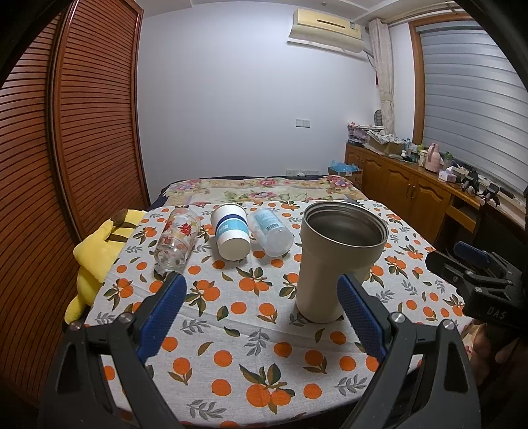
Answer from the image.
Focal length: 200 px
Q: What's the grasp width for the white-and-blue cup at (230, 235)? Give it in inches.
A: 2.2 in
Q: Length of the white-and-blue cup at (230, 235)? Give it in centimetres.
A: 10.3 cm
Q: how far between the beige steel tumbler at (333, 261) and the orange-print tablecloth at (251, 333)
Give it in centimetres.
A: 13.5 cm
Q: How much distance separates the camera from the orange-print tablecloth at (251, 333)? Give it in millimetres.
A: 215 mm
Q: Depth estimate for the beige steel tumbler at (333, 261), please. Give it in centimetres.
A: 16.6 cm
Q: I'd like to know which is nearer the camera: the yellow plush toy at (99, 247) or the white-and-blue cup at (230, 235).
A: The white-and-blue cup
